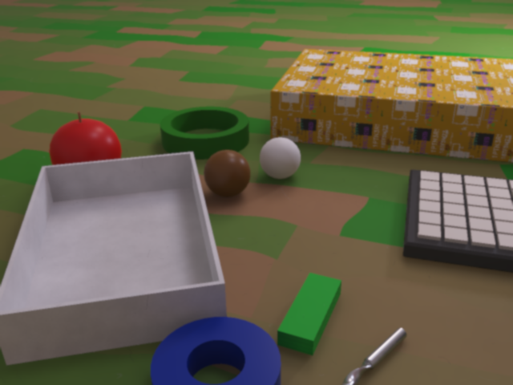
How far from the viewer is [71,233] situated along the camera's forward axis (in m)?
0.43

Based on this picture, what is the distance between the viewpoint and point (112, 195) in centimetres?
49.0

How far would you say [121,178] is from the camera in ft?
1.59

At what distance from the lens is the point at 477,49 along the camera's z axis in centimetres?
95.5

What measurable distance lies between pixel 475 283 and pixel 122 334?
243mm

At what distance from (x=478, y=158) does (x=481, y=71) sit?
0.448 ft

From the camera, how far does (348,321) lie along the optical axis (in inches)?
13.49

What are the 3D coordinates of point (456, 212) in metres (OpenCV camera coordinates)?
(0.161, 0.016, 0.427)

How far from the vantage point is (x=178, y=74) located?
0.84 metres

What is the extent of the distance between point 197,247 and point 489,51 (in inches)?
29.70

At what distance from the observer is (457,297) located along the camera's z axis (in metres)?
0.36

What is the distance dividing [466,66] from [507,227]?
1.018ft

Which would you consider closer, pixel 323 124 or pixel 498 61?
pixel 323 124

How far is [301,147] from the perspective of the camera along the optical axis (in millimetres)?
587

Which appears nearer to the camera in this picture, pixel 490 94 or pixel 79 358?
pixel 79 358

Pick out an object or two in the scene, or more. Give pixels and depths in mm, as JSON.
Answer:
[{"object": "ball", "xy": [280, 158], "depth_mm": 496}, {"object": "tray", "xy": [107, 254], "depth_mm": 407}]

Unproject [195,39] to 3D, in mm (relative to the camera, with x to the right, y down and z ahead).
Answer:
(-121, -305, 1060)
